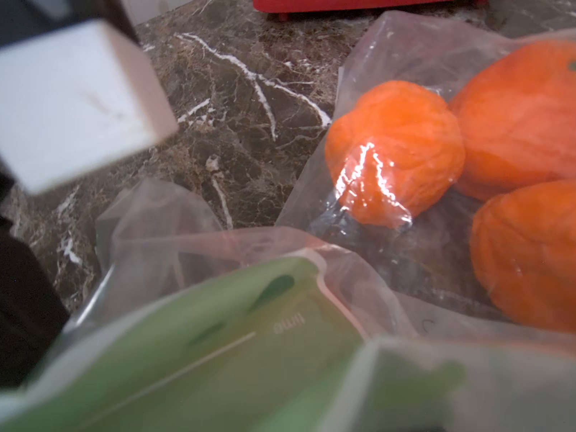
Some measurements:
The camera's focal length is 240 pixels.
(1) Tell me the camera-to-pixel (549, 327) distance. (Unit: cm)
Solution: 10.1 cm.
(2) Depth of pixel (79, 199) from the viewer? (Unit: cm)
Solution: 19.2 cm.
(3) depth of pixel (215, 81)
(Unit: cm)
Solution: 25.0 cm.
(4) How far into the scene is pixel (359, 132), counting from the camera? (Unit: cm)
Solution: 12.4 cm.
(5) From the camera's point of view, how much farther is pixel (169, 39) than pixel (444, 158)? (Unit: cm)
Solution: 18.4 cm.
